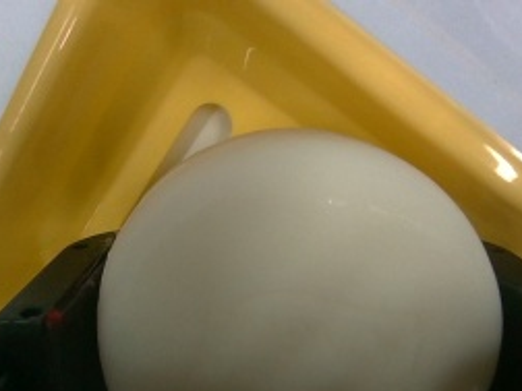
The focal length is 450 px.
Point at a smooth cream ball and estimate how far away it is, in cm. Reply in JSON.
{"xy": [303, 317], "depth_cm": 7.0}
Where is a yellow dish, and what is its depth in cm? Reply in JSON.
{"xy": [137, 63], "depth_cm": 10.0}
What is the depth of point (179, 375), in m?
0.074
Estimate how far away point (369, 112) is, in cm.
7.1
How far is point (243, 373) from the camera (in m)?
0.072
